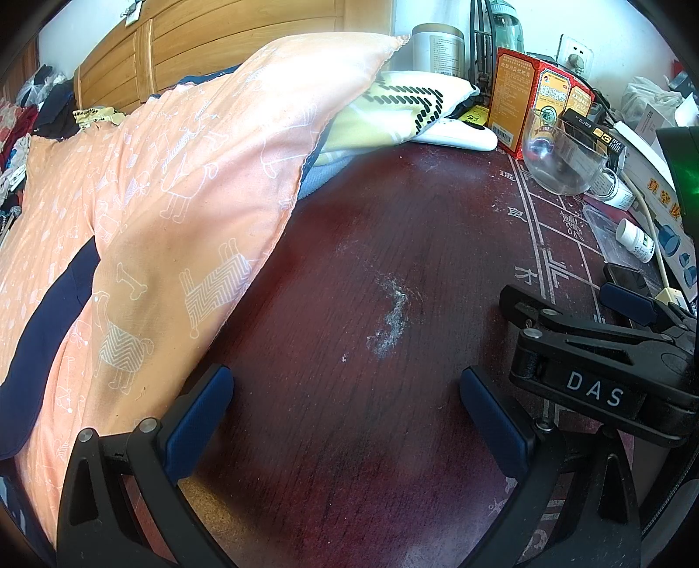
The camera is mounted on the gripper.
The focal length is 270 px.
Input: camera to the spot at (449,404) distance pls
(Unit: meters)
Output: About 0.099 meters
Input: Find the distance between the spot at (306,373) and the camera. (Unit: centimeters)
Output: About 10.8 centimeters
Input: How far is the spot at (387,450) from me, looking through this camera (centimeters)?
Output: About 8.9 centimeters
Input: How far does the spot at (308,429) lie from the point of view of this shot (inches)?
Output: About 3.7 inches
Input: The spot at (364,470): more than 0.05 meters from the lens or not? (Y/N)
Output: Y
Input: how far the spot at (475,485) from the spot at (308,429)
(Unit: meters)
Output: About 0.071 meters
